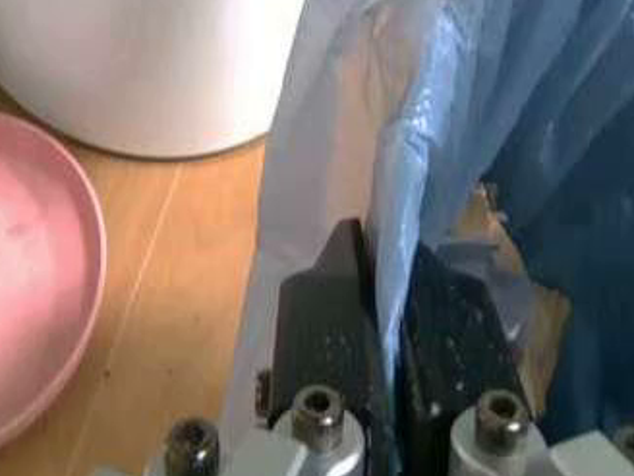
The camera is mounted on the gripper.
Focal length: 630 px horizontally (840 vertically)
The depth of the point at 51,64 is 47.6 centimetres.
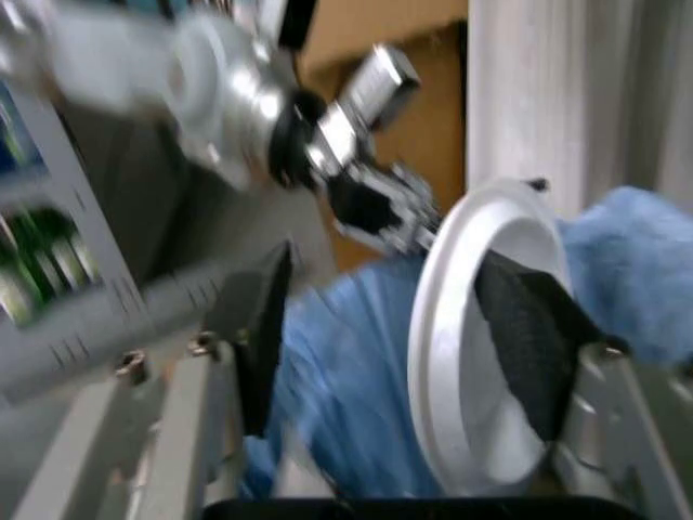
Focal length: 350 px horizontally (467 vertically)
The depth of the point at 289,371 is 25.4 centimetres.
